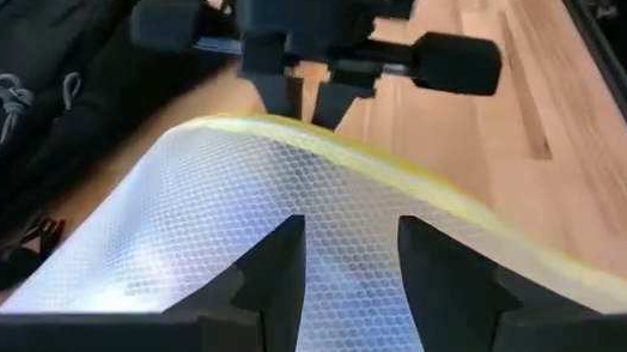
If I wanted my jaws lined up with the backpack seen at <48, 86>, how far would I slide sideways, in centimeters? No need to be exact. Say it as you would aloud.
Left by twenty-two centimetres.
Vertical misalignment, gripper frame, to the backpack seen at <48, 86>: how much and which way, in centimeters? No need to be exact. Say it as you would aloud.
Up by one centimetre.
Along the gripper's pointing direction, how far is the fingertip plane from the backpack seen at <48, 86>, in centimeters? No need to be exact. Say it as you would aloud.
Twenty centimetres.
